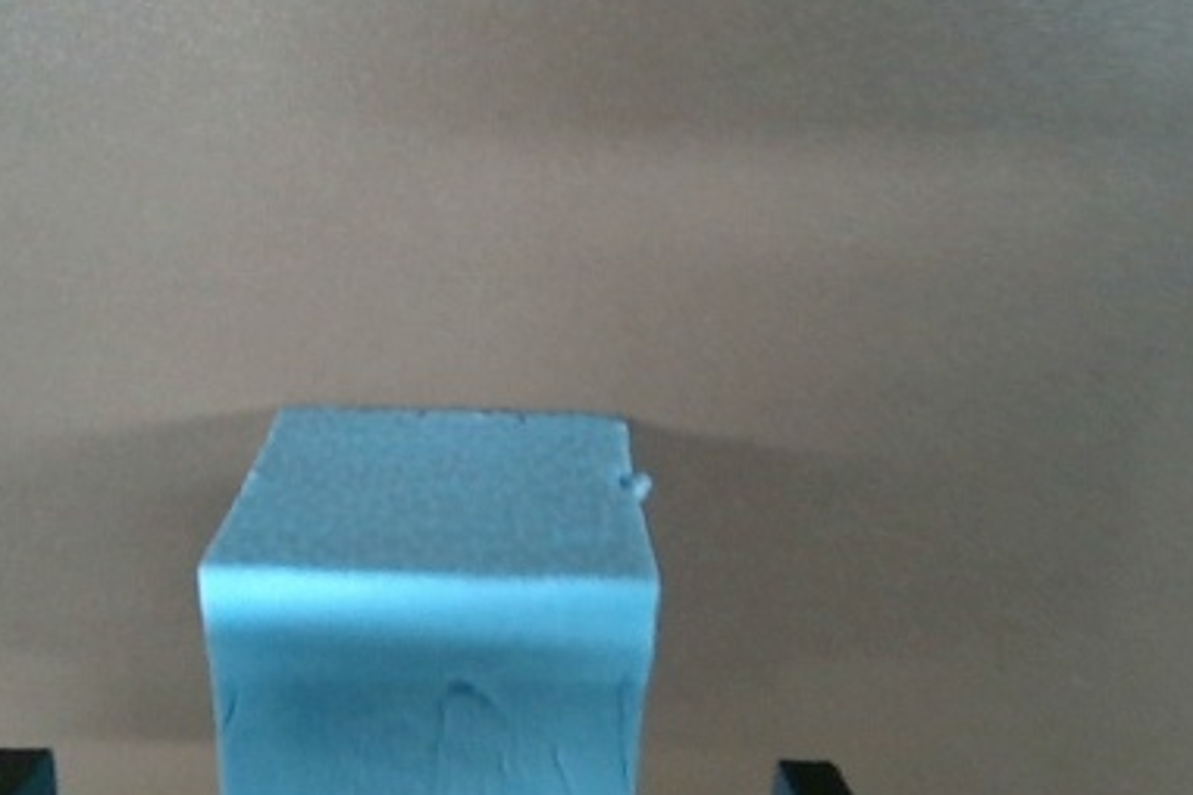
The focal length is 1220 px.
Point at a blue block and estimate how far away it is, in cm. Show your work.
Location: (424, 687)
Endpoints: (211, 673), (649, 688)
Size in pixels = sqrt((649 - 211)^2 + (688 - 673)^2) = 438 px
Real size ≈ 5.4 cm
Depth = focal length * real size / size in pixels = 1220 * 5.4 / 438 = 15.0 cm
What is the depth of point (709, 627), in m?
0.215
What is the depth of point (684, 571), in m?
0.211
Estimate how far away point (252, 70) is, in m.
0.185
